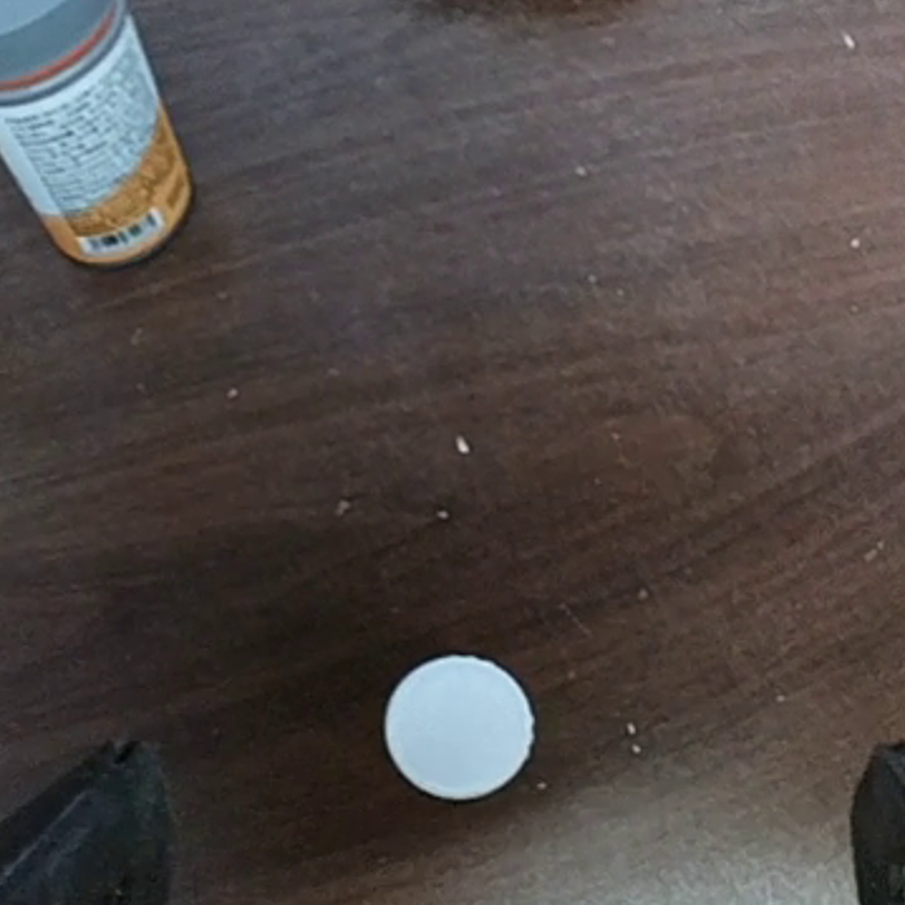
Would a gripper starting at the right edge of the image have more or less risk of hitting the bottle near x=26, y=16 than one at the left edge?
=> less
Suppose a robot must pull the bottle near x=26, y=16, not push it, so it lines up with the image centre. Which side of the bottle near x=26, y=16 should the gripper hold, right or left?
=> right
